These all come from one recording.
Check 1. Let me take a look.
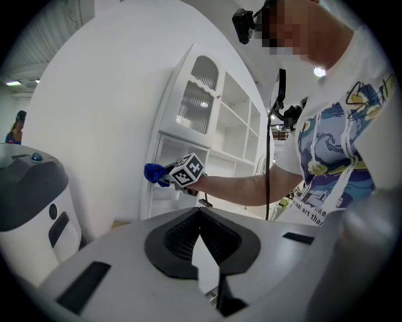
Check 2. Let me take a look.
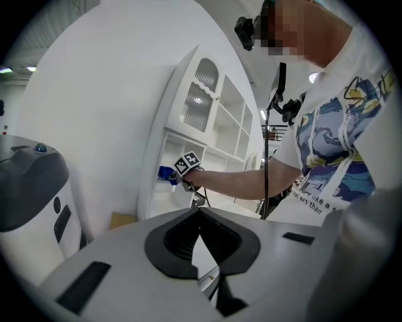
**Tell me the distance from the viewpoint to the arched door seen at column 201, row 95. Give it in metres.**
0.486

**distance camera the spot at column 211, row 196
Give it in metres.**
1.061

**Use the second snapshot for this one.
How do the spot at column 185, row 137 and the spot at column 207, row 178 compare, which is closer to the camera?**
spot at column 207, row 178

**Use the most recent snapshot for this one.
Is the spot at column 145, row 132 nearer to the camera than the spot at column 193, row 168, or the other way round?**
spot at column 193, row 168

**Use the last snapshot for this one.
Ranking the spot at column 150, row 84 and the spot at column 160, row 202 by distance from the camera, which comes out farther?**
spot at column 160, row 202

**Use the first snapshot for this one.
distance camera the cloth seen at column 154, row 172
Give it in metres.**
0.328

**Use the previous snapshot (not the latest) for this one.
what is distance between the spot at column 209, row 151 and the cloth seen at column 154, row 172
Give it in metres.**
0.362

